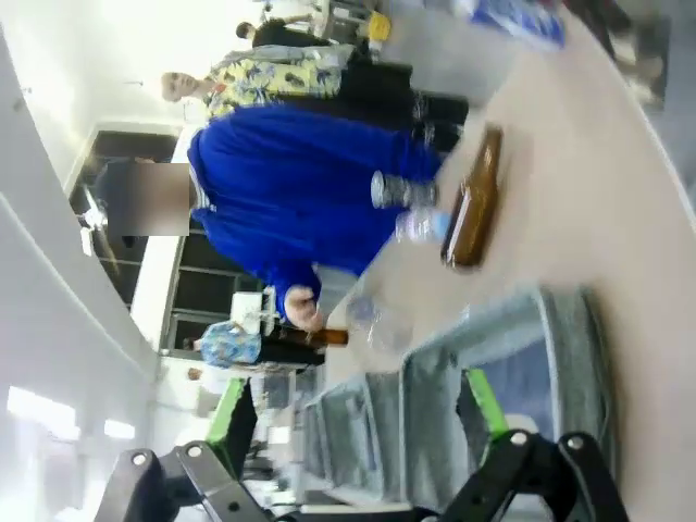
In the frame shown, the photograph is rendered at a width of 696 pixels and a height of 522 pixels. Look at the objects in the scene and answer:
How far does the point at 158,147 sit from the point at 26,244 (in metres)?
2.92

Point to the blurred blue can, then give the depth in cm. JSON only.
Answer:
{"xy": [517, 22], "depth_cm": 33.8}

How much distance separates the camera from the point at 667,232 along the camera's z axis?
24.4cm

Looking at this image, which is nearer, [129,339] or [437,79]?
[437,79]

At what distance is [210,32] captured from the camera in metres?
3.71

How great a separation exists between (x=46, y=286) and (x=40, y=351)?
0.48 metres

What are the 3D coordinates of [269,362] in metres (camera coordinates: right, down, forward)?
(-1.049, 1.202, 5.034)

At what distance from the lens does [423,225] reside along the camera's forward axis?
61.0cm

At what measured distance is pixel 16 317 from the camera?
1836mm

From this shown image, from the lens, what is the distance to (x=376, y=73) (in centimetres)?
159.9

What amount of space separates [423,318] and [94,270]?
3.58m

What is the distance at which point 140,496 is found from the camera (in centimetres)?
7.7

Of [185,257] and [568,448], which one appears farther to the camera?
[185,257]

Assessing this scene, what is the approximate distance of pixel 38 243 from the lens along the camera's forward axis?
2094mm

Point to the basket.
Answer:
(549, 359)

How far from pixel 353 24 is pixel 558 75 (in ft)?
17.78

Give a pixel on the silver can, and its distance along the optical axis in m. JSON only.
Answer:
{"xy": [394, 190], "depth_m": 0.637}

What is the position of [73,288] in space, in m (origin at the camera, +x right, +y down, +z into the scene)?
(-2.309, 0.139, 2.723)

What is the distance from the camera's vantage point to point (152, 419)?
513.1cm

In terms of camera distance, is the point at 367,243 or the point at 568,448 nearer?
the point at 568,448
